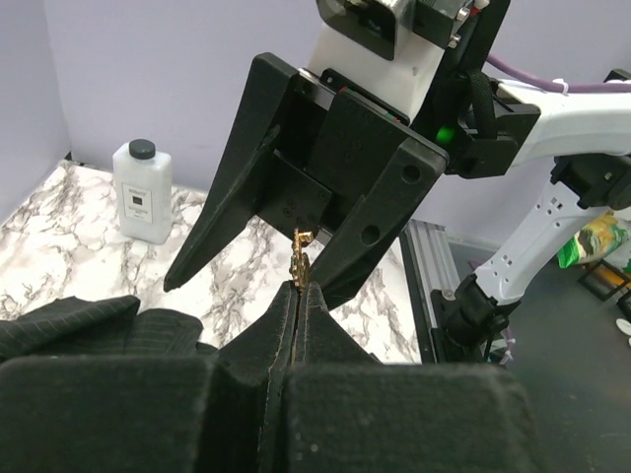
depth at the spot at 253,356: 7.9 cm
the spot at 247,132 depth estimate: 18.8 cm
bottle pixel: 141,197
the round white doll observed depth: Not in the image
